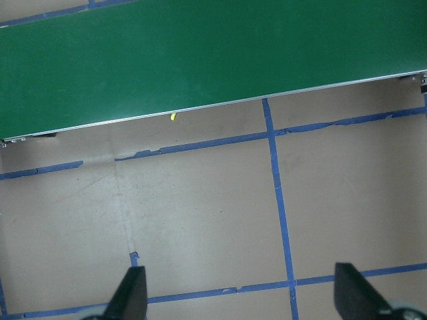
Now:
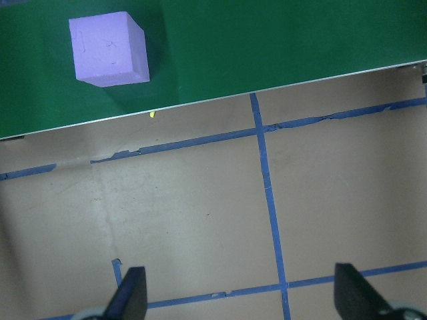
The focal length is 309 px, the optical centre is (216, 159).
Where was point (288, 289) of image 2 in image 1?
[296, 287]
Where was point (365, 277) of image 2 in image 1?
[368, 276]
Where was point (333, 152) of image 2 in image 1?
[340, 155]
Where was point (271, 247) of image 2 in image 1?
[280, 245]
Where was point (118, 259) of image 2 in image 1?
[135, 252]
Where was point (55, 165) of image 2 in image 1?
[81, 162]
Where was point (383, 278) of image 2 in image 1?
[387, 278]
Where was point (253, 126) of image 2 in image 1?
[265, 130]
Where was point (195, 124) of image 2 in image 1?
[211, 127]
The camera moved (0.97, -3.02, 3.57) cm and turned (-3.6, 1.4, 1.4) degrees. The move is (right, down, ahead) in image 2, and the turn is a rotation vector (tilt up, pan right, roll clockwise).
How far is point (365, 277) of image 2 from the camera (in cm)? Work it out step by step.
Same point in image 1: (368, 276)
Lens distortion: small
With the camera's turn undone = (368, 276) rotated by (3.6, -1.4, -1.4) degrees = (358, 250)
Shift in y = 250 - 277 = -27 px
Pixels from centre = 250 - 159 = 91 px
Depth = (focal length × move down - pixels from centre × move ahead) / shift = (309 × (-3.02) - 91 × 3.57) / (-27) = (-933.18 - 324.87) / (-27) = -1258.05 / (-27) = 46.6 cm
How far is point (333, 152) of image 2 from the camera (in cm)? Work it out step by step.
Same point in image 1: (340, 155)
Lens distortion: small
With the camera's turn undone = (340, 155) rotated by (3.6, -1.4, -1.4) degrees = (331, 133)
Shift in y = 133 - 152 = -19 px
Pixels from centre = 133 - 159 = -26 px
Depth = (focal length × move down - pixels from centre × move ahead) / shift = (309 × (-3.02) - (-26) × 3.57) / (-19) = (-933.18 - (-92.82)) / (-19) = -840.36 / (-19) = 44.2 cm
